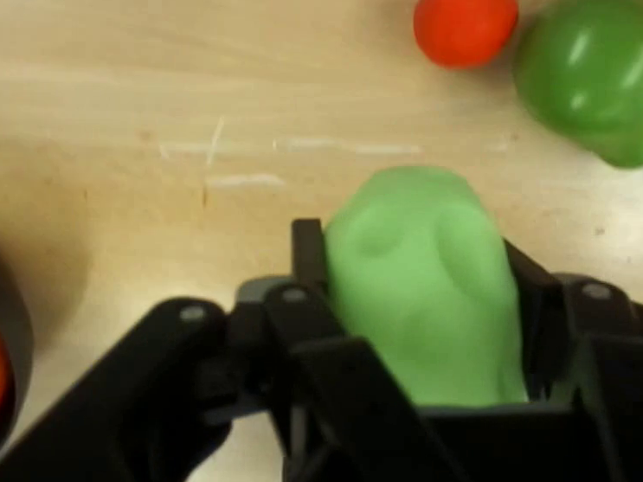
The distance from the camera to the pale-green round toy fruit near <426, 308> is 13.8 cm.
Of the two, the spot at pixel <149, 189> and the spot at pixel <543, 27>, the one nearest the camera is the spot at pixel <543, 27>.
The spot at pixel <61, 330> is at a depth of 38.6 cm.
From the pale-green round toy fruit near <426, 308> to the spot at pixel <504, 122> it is 21.6 cm.
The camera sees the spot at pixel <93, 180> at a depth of 34.8 cm.
